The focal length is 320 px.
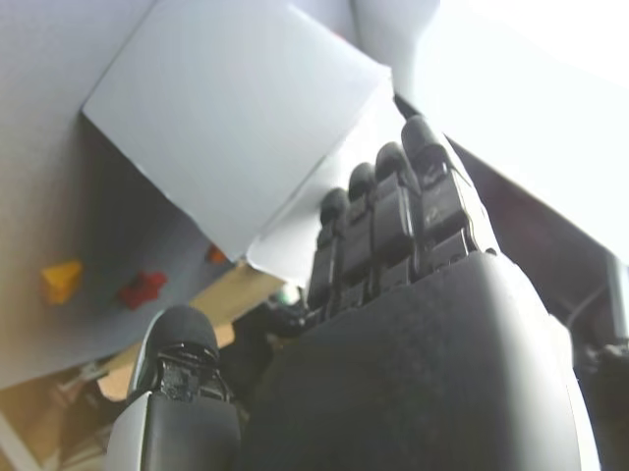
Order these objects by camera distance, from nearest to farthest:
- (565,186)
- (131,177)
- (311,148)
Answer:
(311,148) < (131,177) < (565,186)

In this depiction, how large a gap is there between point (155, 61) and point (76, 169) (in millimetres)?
115

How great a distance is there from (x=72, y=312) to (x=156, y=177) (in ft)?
0.904

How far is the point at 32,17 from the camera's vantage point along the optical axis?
0.566ft

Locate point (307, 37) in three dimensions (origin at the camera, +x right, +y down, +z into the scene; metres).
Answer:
(-0.017, -0.124, 0.188)

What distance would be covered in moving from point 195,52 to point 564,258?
0.522 meters

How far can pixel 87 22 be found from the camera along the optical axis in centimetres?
19.4

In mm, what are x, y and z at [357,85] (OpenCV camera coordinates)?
(12, -91, 179)

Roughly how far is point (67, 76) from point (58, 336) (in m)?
0.317

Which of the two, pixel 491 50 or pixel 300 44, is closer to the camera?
pixel 300 44

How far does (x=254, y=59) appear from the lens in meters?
0.194

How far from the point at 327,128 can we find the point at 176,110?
0.336 ft

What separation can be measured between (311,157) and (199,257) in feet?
1.266

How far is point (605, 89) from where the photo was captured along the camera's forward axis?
277 mm

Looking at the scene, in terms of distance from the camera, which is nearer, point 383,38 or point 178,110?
point 178,110

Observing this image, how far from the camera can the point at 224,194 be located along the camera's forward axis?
193mm

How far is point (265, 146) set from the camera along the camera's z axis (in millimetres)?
188

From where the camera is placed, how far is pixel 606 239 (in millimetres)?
437

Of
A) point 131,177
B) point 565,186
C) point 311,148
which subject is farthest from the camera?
point 565,186

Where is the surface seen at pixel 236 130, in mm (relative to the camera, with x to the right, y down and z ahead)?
(-60, -72, 194)

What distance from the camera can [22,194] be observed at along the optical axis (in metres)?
0.236

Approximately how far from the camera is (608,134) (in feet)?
1.033
